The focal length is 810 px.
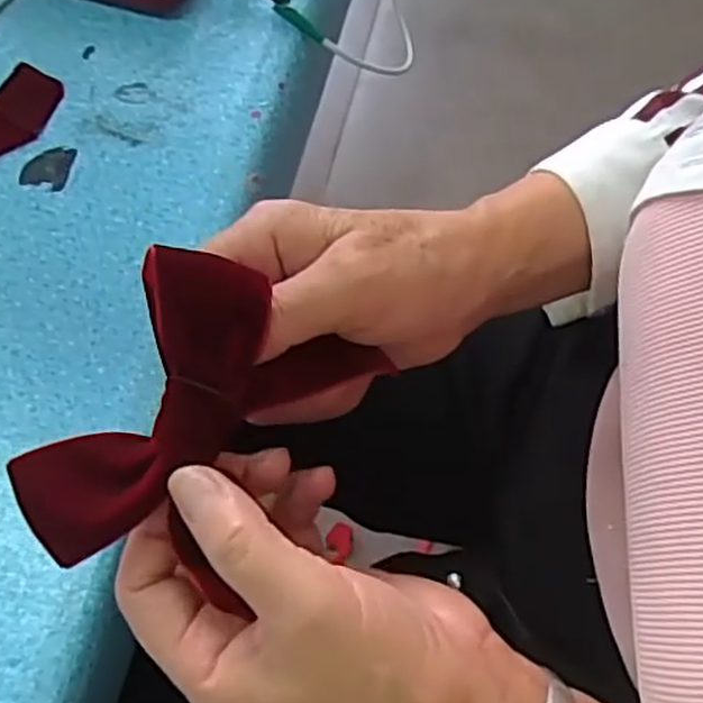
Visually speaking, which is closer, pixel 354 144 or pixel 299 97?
pixel 299 97

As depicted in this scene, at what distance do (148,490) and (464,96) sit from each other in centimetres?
111.5

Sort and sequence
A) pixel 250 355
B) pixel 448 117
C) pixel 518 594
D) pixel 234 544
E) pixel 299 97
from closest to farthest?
pixel 234 544
pixel 250 355
pixel 518 594
pixel 299 97
pixel 448 117

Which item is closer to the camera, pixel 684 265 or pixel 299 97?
pixel 684 265

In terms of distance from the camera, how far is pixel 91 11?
1.485 feet

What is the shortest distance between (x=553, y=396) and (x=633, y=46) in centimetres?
106.1

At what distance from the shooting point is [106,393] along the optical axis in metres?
0.376

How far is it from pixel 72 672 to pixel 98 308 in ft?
0.543

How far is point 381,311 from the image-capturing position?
280 mm

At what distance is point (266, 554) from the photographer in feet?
0.779

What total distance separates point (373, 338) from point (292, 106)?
201mm

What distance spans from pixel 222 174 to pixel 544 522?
239 millimetres

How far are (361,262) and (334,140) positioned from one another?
3.341 ft

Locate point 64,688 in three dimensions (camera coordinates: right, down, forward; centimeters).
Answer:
(-12.0, 14.1, 33.3)

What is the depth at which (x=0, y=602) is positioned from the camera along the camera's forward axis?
0.343 metres

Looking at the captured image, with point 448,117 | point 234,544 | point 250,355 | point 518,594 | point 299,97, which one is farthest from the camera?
point 448,117

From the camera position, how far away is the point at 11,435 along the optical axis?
366 mm

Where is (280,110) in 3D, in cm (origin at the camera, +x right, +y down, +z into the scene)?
(-3.8, -12.8, 43.2)

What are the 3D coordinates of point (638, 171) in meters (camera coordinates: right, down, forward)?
(0.115, -0.072, 0.331)

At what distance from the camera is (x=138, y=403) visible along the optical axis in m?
0.375

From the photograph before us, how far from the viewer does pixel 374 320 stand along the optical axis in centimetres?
28.1

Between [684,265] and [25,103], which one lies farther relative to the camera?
[25,103]

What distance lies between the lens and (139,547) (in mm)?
264
